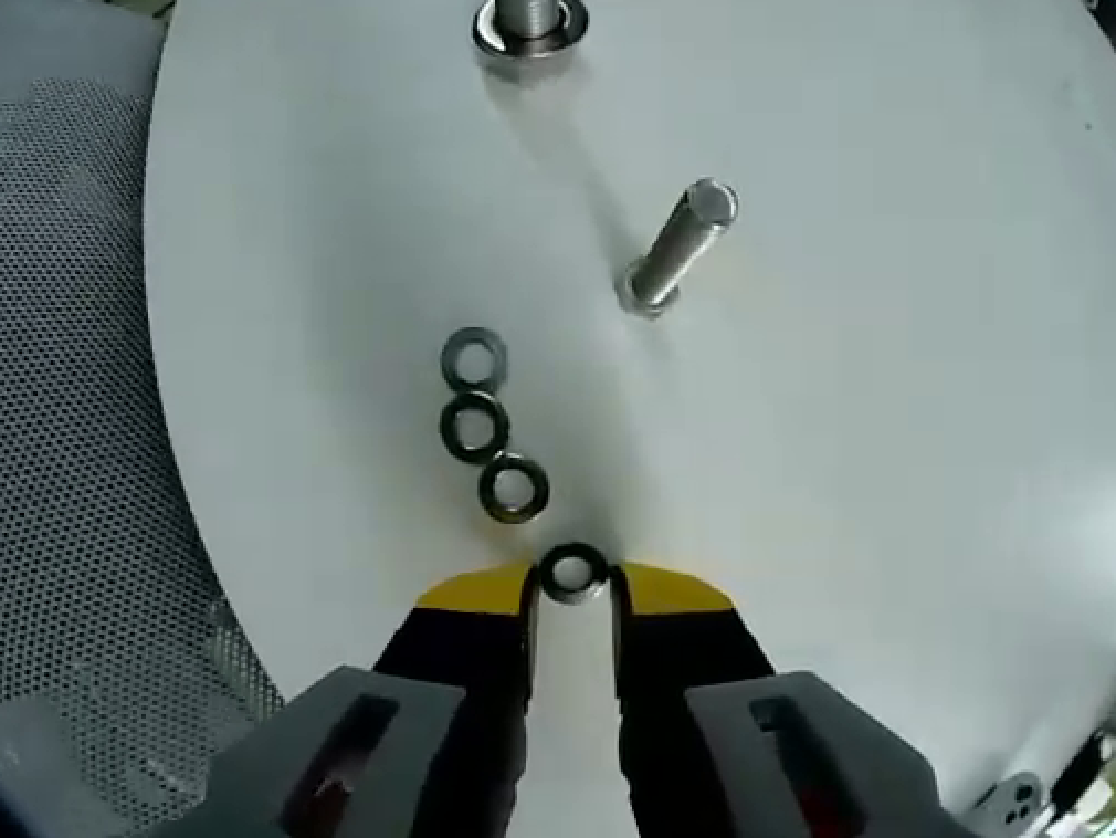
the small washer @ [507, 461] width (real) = 0.02 metres
